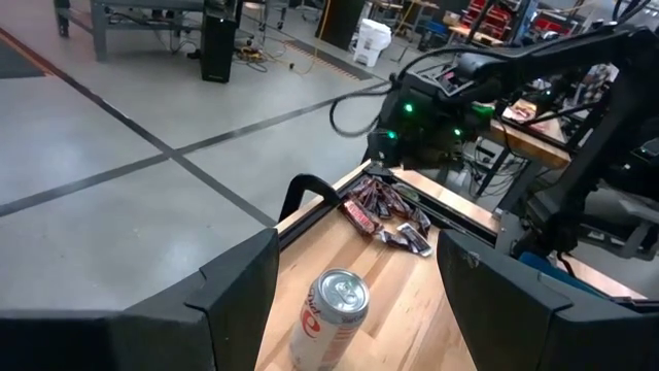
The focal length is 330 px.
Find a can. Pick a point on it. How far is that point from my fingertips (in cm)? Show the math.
Where the fingertips would meet: pixel (362, 246), depth ≈ 11.0 cm
Can: pixel (335, 305), depth ≈ 32.4 cm
Forward = object depth - fingertip depth = 32.4 - 11.0 = 21.4 cm
Right of the fingertips ≈ -0.7 cm
Down from the fingertips ≈ 9.5 cm
Distance = √(forward² + right² + down²) = √(21.4² + (-0.7)² + 9.5²) = 23.4 cm
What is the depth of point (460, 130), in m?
0.46
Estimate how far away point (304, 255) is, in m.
0.53
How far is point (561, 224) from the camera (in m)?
0.56
